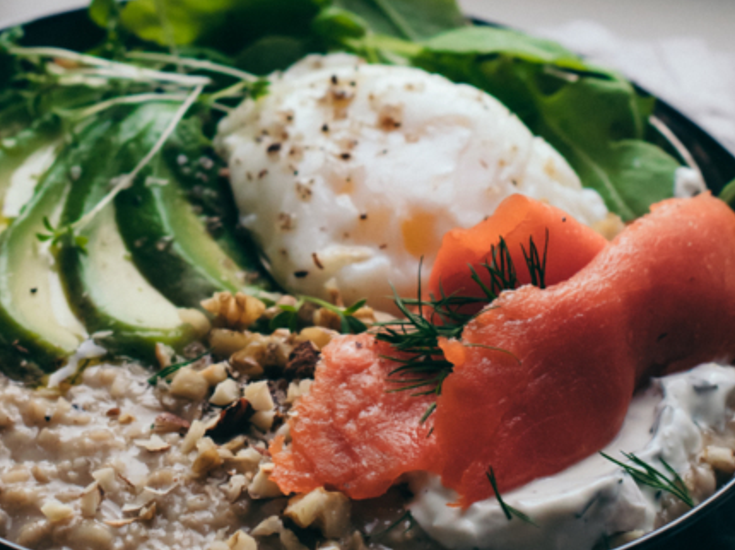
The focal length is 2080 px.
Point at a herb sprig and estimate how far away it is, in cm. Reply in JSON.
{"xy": [453, 316], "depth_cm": 39.6}
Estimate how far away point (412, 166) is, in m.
0.439
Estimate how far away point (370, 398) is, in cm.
37.7
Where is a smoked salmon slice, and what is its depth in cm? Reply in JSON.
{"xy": [535, 364], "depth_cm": 36.9}
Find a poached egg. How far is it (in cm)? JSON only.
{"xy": [378, 173], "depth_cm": 43.9}
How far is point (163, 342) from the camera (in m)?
0.406
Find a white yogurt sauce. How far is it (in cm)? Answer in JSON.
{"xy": [587, 480], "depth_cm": 36.1}
